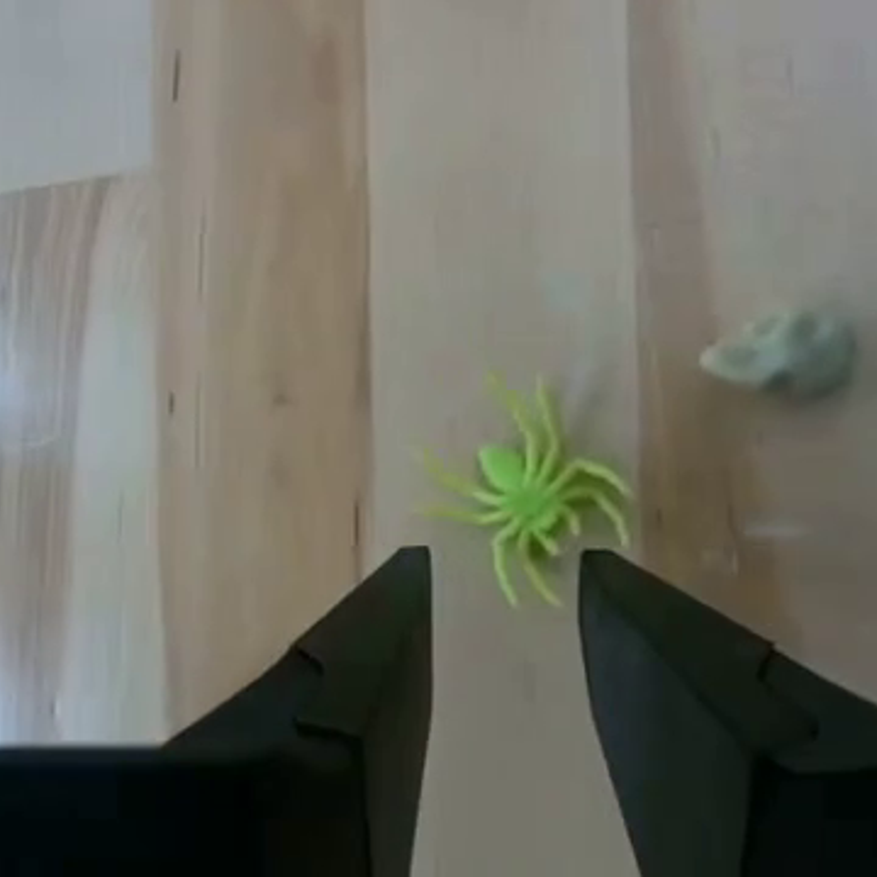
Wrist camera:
> If the gripper were to line up with the pale grey trinket, would it shift left or right? Answer in a sentence.
Relative to my fingers, the pale grey trinket is on my right.
> To get the tool pointing straight at the lime green spider, which way do I go and by how much in cm? Answer in a sentence.
For the TCP to aim directly at the lime green spider, the required in-plane correction is 0.3 centimeters right and 0.7 centimeters up.
> How far must the jaws travel forward to reach the level of the lime green spider in cm? Answer in a sentence.
The forward offset of the lime green spider from the gripper's fingertips along the gripper's axis is 1.6 centimeters.
> how far do I still have to push forward to be even with the pale grey trinket
Use cm. Answer in a sentence.
The approach depth from the fingertips to the pale grey trinket is about 0.8 centimeters.
